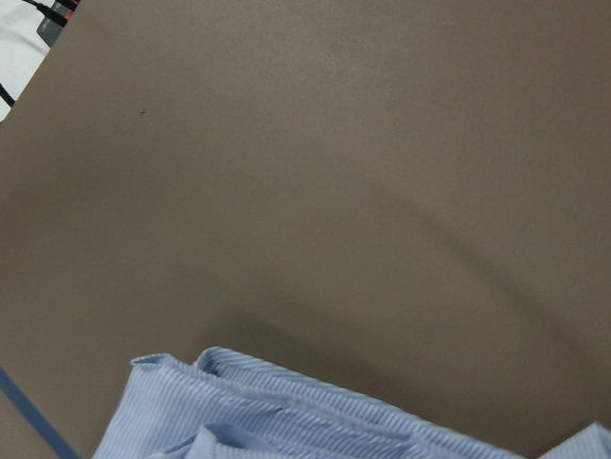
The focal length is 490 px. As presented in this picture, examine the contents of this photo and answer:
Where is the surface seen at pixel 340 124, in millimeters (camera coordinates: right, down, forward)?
(18, -56, 260)

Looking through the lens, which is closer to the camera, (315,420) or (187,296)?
(315,420)

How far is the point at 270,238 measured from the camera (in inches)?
10.51

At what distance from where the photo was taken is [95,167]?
0.298m

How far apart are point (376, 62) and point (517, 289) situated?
0.134m

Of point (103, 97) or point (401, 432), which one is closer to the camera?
point (401, 432)

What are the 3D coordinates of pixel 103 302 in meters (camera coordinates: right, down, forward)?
(-0.119, 0.043, 0.291)

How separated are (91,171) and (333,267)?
0.526 feet

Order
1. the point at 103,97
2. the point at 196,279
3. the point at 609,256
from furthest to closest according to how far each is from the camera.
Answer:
1. the point at 103,97
2. the point at 196,279
3. the point at 609,256

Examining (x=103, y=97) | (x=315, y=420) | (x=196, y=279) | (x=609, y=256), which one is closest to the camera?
(x=609, y=256)

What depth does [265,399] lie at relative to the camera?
0.840 feet

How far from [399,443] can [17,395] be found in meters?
0.233

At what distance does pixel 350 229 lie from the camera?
10.05 inches

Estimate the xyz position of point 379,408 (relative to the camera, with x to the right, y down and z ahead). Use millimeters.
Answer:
(36, 87, 241)

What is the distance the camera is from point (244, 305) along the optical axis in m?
0.269

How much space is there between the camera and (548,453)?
0.219 meters

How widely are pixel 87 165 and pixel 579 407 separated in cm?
29.3

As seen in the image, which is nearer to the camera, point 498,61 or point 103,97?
point 498,61

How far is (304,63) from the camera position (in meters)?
0.268

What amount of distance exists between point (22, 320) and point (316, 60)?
23.7 centimetres

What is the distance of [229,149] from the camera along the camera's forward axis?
27.7 cm

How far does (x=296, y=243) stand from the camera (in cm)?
26.3

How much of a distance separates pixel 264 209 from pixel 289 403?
0.102 metres
